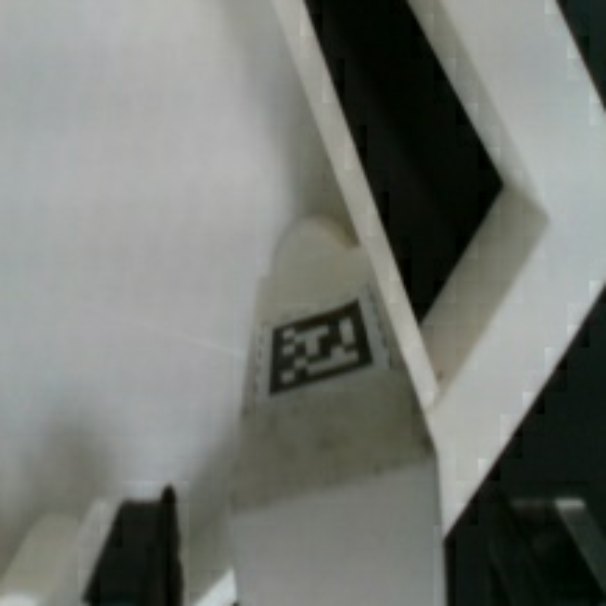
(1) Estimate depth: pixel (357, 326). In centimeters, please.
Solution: 9.2 centimeters
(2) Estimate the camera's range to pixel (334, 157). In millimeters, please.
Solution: 119 millimeters
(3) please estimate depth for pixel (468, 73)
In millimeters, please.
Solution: 118 millimeters
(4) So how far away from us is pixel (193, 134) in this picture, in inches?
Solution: 5.5 inches
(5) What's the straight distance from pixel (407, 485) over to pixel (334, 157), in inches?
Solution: 2.6 inches
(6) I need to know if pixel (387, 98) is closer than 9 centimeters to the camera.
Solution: No
